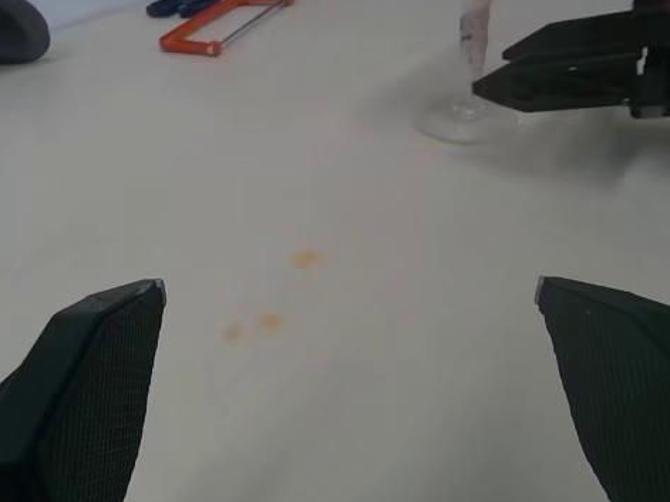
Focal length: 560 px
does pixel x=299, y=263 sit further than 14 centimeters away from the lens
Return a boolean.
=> true
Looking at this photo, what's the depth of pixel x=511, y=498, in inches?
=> 6
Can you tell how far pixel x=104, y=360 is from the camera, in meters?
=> 0.07
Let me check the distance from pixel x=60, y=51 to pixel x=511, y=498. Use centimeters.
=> 56
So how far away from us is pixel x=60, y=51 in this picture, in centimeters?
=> 53
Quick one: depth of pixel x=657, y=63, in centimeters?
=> 27
